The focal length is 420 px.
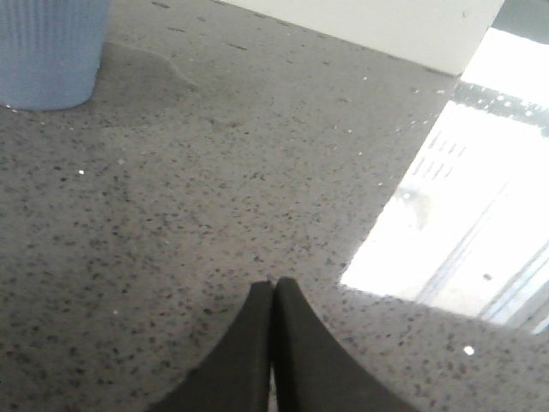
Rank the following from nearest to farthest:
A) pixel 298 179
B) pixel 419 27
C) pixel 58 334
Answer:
1. pixel 58 334
2. pixel 298 179
3. pixel 419 27

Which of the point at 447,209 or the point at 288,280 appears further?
the point at 447,209

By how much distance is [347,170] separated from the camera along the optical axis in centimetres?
26.9

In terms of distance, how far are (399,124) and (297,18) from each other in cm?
23.1

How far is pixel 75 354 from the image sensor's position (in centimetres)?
12.7

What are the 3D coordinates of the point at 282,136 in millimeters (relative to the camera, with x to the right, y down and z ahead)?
(3, -41, 279)

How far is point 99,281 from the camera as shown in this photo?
14.9cm

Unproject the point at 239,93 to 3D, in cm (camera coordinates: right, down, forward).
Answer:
(-2.8, -7.7, 31.2)

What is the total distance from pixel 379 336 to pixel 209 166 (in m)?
0.120

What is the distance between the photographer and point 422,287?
0.200 meters

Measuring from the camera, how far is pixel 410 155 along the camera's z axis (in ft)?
1.037

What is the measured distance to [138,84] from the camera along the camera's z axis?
27.5cm

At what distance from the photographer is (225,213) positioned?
19.9cm

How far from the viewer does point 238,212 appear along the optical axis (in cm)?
20.2

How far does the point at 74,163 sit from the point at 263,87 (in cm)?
17.9

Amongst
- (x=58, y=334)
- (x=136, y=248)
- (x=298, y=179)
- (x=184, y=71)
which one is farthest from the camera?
(x=184, y=71)

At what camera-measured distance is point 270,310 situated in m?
0.095

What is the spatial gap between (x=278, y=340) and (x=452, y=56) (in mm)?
532

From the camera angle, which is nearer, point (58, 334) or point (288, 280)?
point (288, 280)

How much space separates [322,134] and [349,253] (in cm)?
12.0

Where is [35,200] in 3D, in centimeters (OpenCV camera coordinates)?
(-9.7, 0.1, 17.0)

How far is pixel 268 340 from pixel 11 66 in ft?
0.619

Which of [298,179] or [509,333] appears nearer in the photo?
[509,333]
